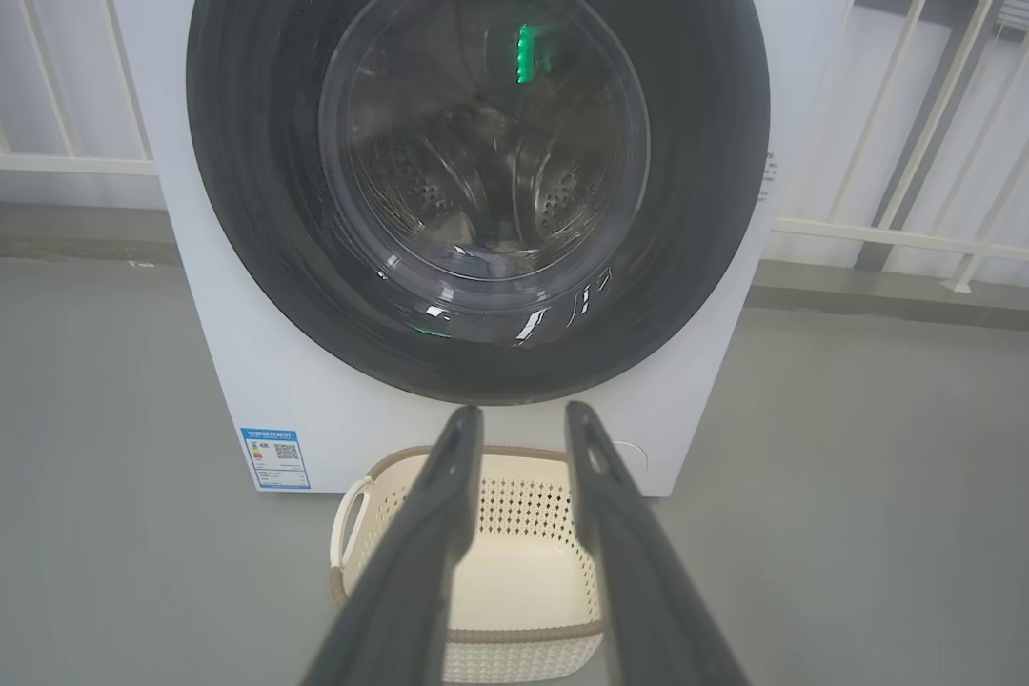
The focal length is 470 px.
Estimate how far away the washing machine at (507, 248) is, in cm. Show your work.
Actual size: about 59.7 cm
Opposite edges: (178, 248), (761, 248)
Apparent size = 761 - 178 = 583 px
Depth = focal length * actual size / apparent size = 470 * 59.7 / 583 = 48.1 cm
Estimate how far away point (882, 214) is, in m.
1.550
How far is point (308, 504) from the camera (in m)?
0.655
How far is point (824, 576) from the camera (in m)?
0.638
